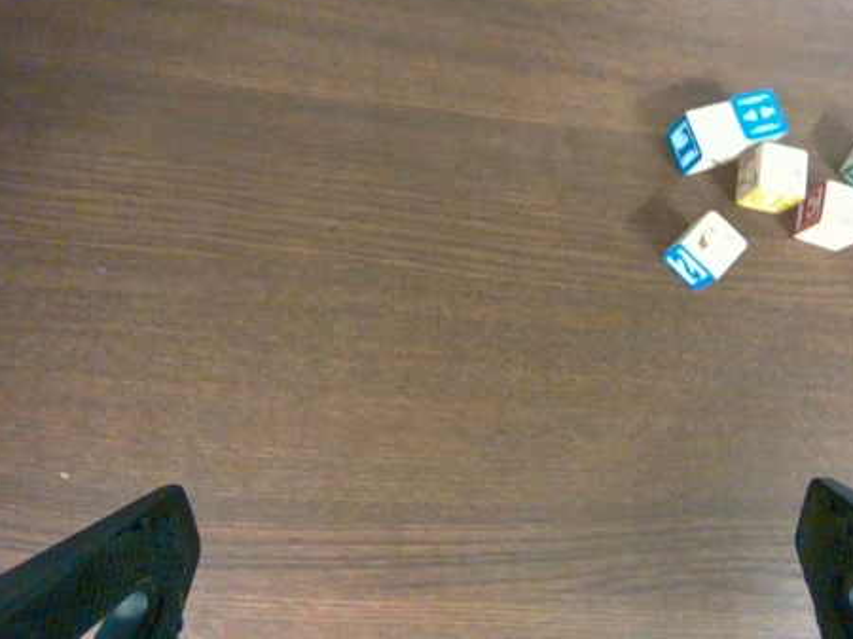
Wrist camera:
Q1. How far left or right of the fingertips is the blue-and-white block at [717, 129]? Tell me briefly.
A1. Approximately 130 mm right.

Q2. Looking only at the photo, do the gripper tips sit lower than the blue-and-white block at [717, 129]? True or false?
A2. True.

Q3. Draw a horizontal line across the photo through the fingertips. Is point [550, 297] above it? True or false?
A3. True.

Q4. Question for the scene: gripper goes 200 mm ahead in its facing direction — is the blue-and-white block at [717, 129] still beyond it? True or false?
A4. True.

